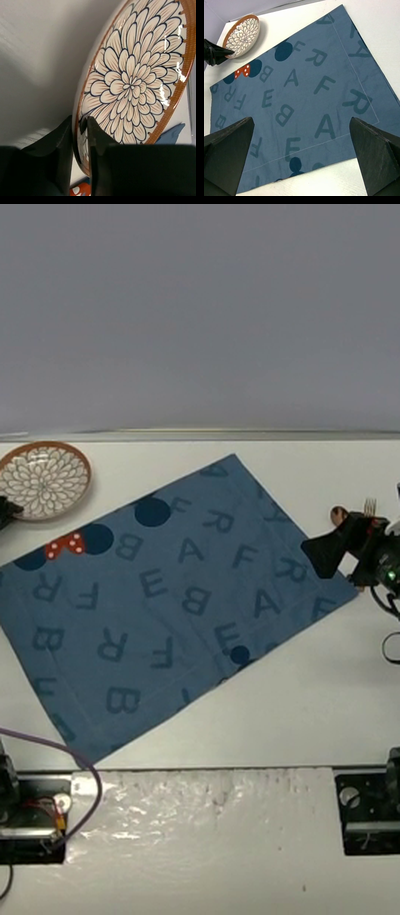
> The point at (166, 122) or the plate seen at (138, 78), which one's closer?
plate seen at (138, 78)
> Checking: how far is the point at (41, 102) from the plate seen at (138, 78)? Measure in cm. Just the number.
12.1
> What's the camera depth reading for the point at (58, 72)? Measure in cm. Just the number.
11.8
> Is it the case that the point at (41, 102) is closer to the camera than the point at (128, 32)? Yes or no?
yes
